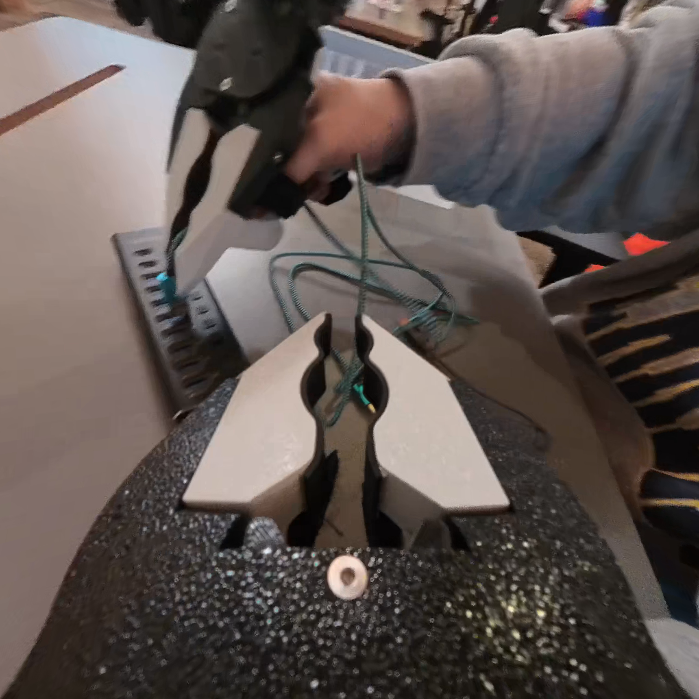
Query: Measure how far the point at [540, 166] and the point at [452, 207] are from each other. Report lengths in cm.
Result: 18.6 cm
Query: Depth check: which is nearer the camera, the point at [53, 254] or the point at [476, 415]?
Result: The point at [476, 415]
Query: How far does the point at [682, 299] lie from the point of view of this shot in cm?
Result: 26.5 cm
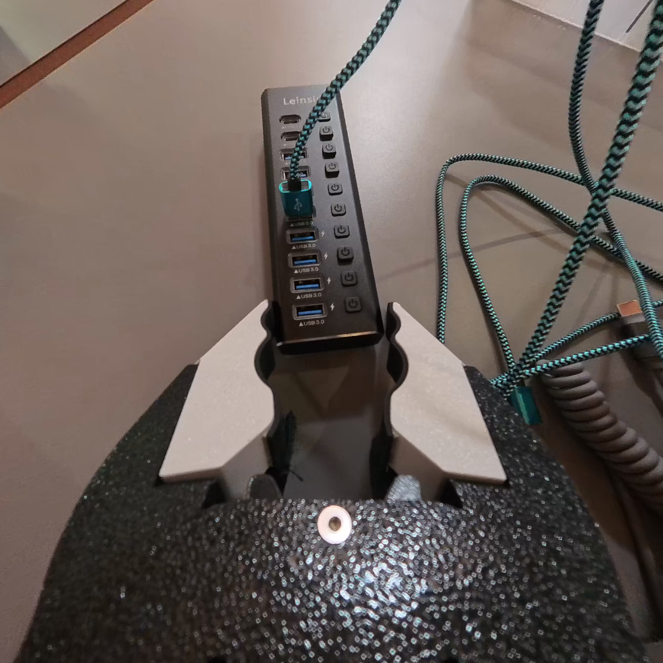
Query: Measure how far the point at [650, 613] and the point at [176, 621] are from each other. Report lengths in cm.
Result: 18.4 cm
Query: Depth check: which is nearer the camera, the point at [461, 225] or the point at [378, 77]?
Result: The point at [461, 225]
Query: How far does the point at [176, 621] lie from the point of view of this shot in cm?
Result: 3.9 cm
